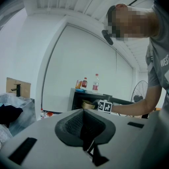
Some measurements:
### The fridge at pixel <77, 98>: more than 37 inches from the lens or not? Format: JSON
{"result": false}

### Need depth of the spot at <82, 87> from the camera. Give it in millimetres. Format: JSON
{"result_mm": 494}

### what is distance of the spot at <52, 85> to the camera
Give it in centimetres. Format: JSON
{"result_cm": 80.3}

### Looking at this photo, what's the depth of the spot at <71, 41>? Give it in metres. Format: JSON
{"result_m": 0.857}

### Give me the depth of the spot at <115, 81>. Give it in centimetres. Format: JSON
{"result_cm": 138.2}

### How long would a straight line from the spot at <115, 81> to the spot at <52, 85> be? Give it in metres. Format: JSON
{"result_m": 1.646}

